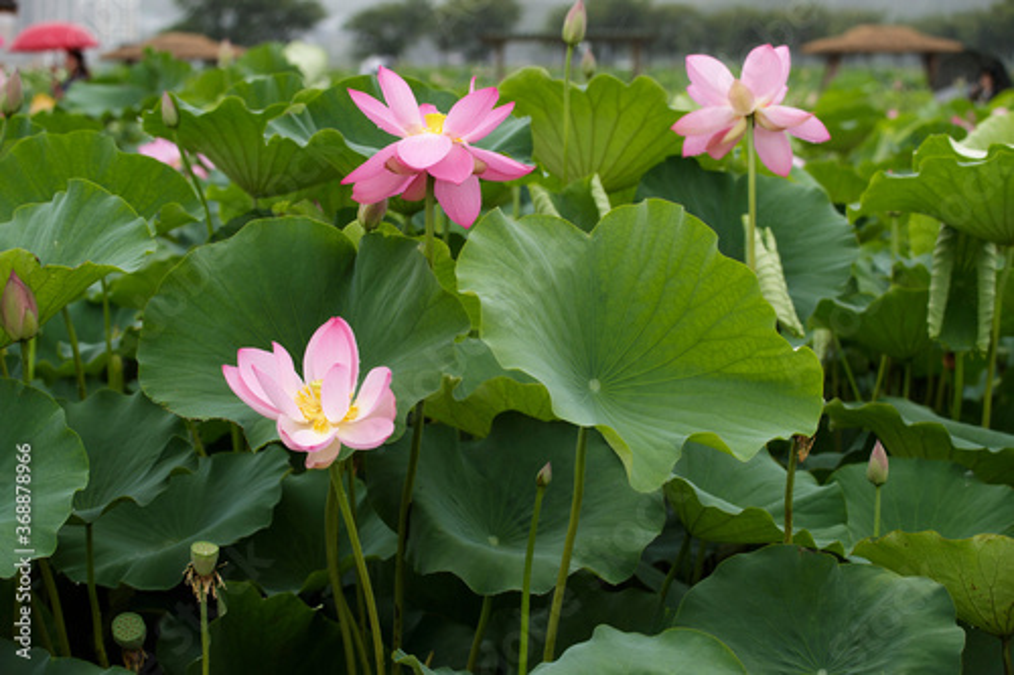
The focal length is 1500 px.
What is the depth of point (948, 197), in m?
2.27
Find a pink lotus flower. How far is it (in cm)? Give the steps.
Position in the image: (432, 148)
Edges: (355, 104), (532, 169)
Size in pixels = sqrt((532 - 355)**2 + (169 - 104)**2) = 189 px
True size ~ 23.2 cm
Distance = focal length * true size / size in pixels = 1500 * 23.2 / 189 = 184.1 cm
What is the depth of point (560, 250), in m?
1.94
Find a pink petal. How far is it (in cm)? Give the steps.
Position in the image: (400, 100)
Edges: (382, 65), (416, 130)
Size in pixels = sqrt((416 - 382)**2 + (130 - 65)**2) = 73 px
True size ~ 9.1 cm
Distance = focal length * true size / size in pixels = 1500 * 9.1 / 73 = 187.0 cm
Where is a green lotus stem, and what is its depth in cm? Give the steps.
Position in the image: (404, 526)
Edges: (392, 647), (418, 402)
Size in pixels = sqrt((418 - 392)**2 + (647 - 402)**2) = 246 px
True size ~ 32.7 cm
Distance = focal length * true size / size in pixels = 1500 * 32.7 / 246 = 199.4 cm
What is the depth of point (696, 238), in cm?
191.9
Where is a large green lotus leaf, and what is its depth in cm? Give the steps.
Position in the image: (641, 335)
Edges: (471, 242), (816, 424)
Size in pixels = sqrt((816 - 471)**2 + (424 - 242)**2) = 390 px
True size ~ 49.2 cm
Distance = focal length * true size / size in pixels = 1500 * 49.2 / 390 = 189.2 cm
